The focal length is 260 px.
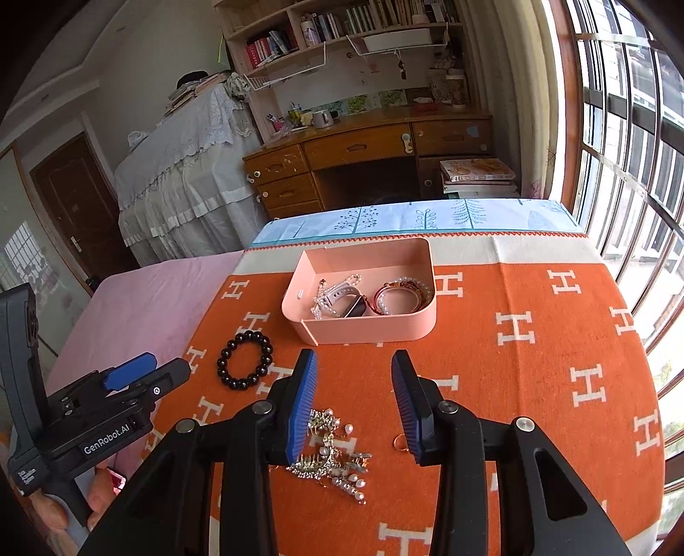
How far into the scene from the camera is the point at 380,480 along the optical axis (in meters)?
0.189

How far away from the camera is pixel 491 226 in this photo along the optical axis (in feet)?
1.264

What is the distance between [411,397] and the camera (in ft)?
0.273

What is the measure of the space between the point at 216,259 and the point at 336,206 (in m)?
0.778

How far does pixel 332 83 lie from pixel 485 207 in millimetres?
1410

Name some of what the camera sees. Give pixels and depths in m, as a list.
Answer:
- pink box (364,329): 0.279 m
- pale strap (333,293): 0.342 m

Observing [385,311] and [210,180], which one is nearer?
[385,311]

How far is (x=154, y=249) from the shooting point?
5.220 ft

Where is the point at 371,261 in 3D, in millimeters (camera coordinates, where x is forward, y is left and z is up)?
(372, -26, 46)

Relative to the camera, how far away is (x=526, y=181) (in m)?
0.608

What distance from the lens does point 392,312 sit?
0.313 metres

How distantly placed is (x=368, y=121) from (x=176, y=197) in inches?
47.37

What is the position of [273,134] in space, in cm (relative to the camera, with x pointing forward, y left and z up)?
(132.5, 48.7, 97.5)

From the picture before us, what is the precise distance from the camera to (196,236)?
56.96 inches

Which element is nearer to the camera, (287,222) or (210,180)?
(287,222)

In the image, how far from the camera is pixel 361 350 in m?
0.293

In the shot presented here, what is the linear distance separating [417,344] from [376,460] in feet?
0.430

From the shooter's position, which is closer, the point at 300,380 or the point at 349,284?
the point at 300,380
